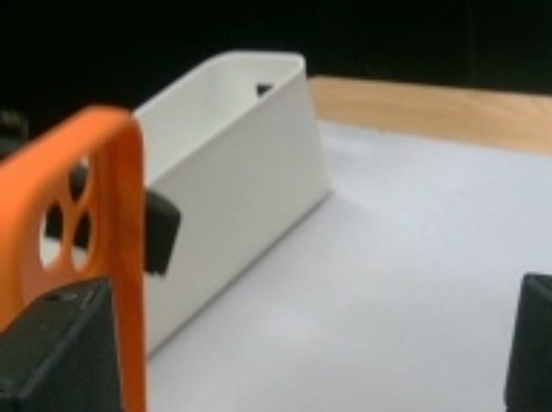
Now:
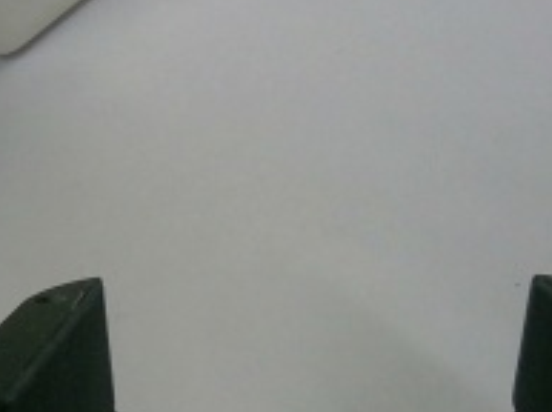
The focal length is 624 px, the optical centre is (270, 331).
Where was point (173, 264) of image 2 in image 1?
out of view
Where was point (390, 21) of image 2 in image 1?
out of view
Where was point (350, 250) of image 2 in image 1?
out of view
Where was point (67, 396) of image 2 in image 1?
on the gripper
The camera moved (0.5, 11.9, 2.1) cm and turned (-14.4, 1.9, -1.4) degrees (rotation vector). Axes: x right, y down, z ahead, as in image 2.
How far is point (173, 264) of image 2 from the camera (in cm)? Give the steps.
Same point in image 1: out of view, so can't triangulate
Depth by eye ≈ 22.6 cm
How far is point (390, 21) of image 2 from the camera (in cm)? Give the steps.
Same point in image 1: out of view, so can't triangulate
Depth by eye ≈ 26.2 cm
